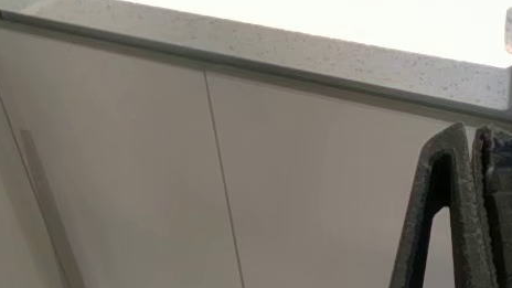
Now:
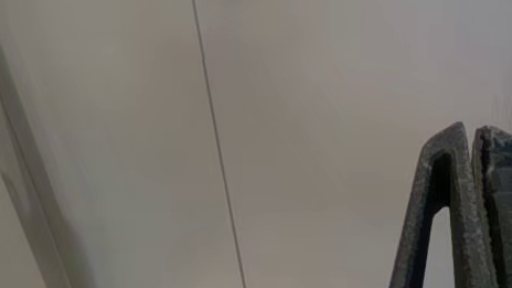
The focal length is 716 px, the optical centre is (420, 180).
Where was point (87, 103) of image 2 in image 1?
[130, 251]
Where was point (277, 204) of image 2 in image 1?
out of view
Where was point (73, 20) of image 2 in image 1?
[120, 190]
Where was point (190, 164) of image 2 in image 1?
out of view
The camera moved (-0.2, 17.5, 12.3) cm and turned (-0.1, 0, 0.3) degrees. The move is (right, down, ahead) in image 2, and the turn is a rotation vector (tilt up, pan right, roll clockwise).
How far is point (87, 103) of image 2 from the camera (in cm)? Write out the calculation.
Match in image 1: (130, 251)
Lens distortion: small
Corrected for the turn = (130, 251) rotated by (0.1, 0, -0.3) degrees = (130, 251)
Parallax in y = 251 - 103 = 148 px
Pixels from centre = 251 - 180 = 71 px
Depth = (focal length × move down - pixels from centre × move ahead) / parallax = (716 × 17.5 - 71 × 12.3) / 148 = (12530 - 873.3) / 148 = 11656.7 / 148 = 78.8 cm
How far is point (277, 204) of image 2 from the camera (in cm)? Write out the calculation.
Match in image 1: out of view, so can't triangulate
Depth by eye ≈ 75.7 cm
